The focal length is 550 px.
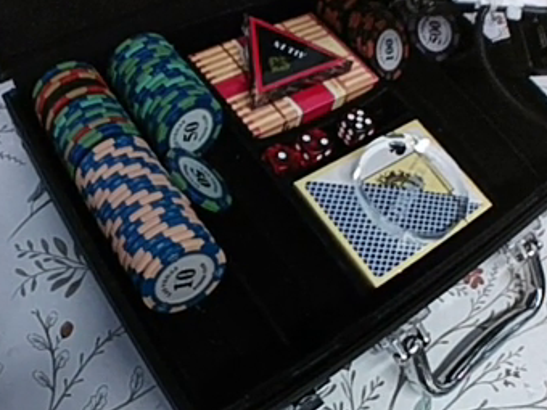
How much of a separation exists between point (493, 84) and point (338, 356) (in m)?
0.225

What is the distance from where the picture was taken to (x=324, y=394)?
0.238m

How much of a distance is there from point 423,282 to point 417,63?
169mm

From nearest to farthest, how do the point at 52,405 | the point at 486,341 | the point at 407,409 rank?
the point at 52,405
the point at 407,409
the point at 486,341

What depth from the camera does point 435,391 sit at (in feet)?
0.783

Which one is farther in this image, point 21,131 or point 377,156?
point 377,156

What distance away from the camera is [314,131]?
290 millimetres

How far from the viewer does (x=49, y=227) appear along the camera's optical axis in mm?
256

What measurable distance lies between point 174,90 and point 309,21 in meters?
0.119

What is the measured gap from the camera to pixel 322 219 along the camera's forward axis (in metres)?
0.257

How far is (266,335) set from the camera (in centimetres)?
23.4

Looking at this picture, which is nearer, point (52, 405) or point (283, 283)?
point (52, 405)

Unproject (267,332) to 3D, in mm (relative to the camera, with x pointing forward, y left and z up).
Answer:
(235, 2, -55)

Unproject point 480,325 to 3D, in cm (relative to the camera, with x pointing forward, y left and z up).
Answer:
(27.1, -11.0, -6.1)

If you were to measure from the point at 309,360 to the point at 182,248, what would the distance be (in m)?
0.067

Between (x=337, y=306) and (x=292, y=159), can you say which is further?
(x=292, y=159)

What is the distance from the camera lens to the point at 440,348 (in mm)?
260

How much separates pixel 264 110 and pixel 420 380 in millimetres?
156

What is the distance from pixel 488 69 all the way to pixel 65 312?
269 mm

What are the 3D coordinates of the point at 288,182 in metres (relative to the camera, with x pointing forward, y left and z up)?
(0.267, -0.007, 0.011)

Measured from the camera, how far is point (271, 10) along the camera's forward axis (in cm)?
32.2

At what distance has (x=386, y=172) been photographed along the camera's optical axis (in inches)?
10.74

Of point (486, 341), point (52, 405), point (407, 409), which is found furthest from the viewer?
point (486, 341)
